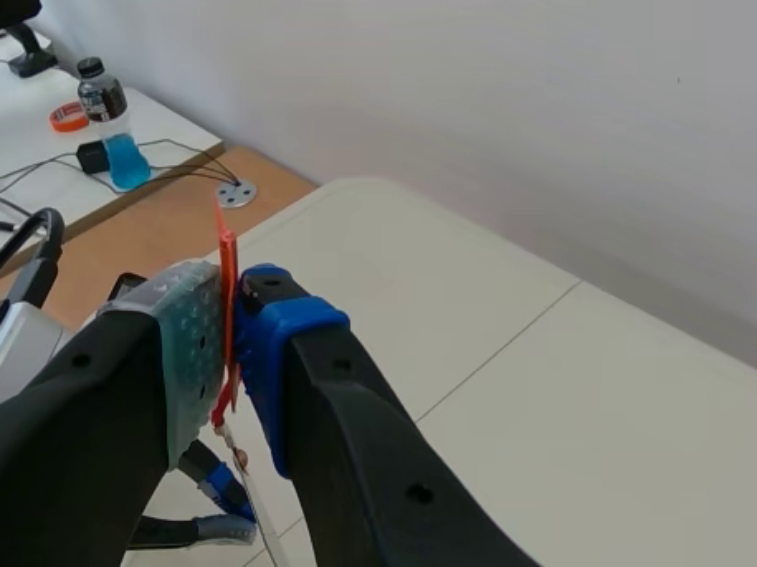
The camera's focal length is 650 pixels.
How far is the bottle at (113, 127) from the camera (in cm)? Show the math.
True size ~ 22.3 cm
Endpoints: (87, 60), (137, 186)
Size in the image = sqrt((137 - 87)**2 + (186 - 60)**2) = 136 px
Depth = focal length * true size / size in the image = 650 * 22.3 / 136 = 106.6 cm
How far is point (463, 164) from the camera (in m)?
0.780
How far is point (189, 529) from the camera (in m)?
0.251
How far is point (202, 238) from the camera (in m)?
1.010
